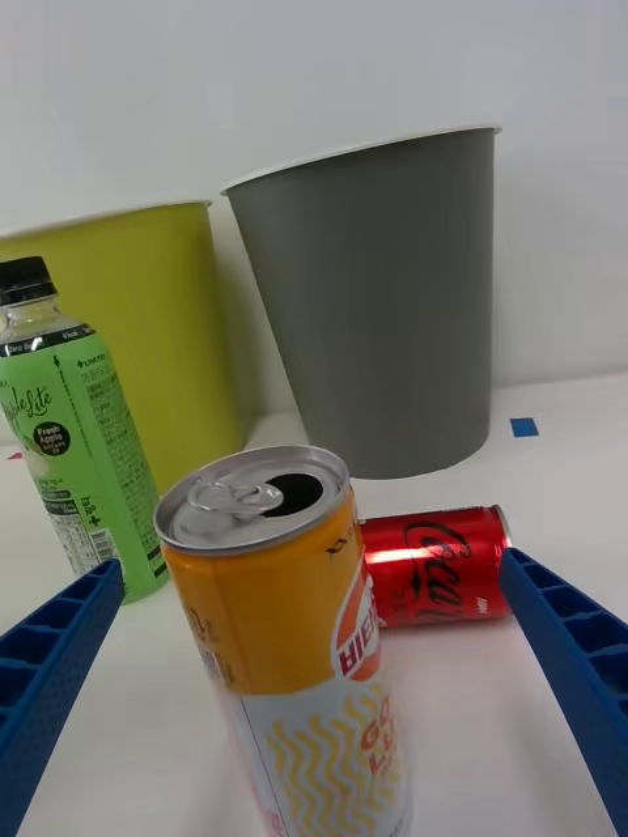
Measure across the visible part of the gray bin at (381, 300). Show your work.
Actual span ≈ 22.8 cm
Edge pixels: (358, 150), (429, 471)
Span in the image = √((429 − 358)² + (471 − 150)²) = 329 px
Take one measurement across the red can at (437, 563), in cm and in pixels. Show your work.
Actual span ≈ 5.2 cm
Edge pixels: (432, 513), (444, 625)
Span in the image = √((444 − 432)² + (625 − 513)²) = 113 px
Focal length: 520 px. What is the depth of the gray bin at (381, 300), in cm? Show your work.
Distance from the camera = focal length × actual span / span in the image = 520 × 22.8 / 329 = 36.0 cm
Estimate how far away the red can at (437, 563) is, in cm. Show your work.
Distance from the camera = focal length × actual span / span in the image = 520 × 5.2 / 113 = 23.9 cm
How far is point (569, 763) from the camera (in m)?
0.18
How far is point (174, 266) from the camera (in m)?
0.39
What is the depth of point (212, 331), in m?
0.45
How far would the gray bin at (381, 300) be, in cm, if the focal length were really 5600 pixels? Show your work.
Distance from the camera = focal length × actual span / span in the image = 5600 × 22.8 / 329 = 388.1 cm
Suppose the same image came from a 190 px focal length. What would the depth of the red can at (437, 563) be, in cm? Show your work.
Distance from the camera = focal length × actual span / span in the image = 190 × 5.2 / 113 = 8.7 cm
